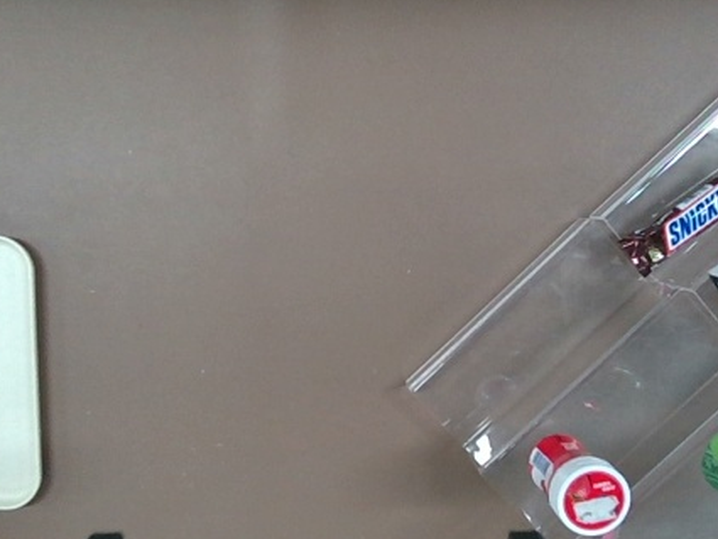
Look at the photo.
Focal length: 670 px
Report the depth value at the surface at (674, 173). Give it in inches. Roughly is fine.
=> That's 24 inches.
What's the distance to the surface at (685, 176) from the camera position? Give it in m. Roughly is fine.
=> About 0.60 metres from the camera.
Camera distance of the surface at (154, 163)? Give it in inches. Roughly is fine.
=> The camera is 24 inches from the surface at (154, 163).
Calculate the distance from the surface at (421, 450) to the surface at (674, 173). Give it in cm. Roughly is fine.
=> I'd say 34 centimetres.
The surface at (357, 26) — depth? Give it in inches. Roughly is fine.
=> 24 inches or so.
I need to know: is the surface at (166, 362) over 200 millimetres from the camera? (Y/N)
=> Y.
